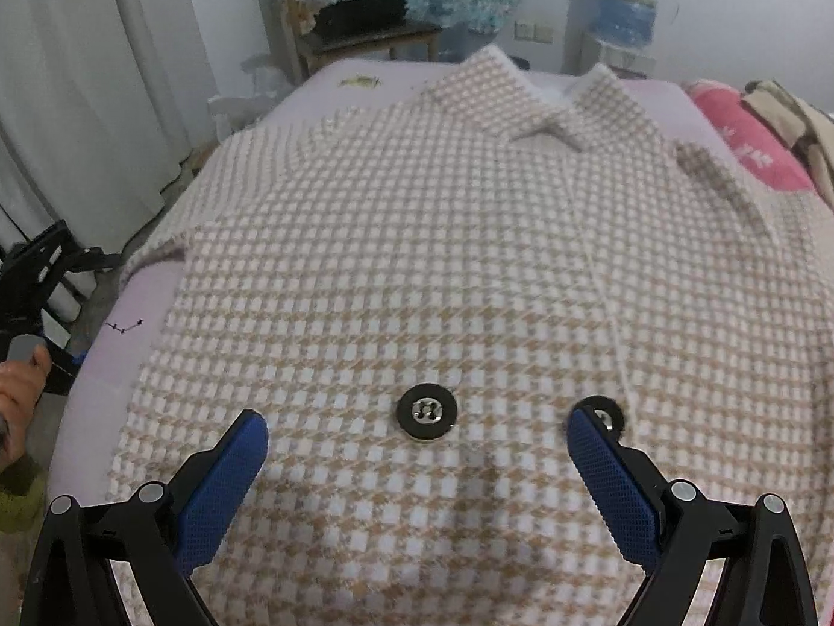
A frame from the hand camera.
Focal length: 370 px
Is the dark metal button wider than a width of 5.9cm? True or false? false
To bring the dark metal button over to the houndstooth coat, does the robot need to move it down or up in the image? up
